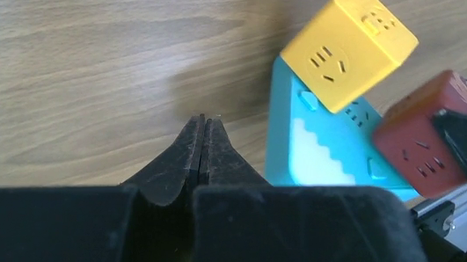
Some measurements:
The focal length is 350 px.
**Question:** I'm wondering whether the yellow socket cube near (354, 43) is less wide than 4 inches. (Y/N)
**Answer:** Y

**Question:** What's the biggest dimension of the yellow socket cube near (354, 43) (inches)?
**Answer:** 3.2

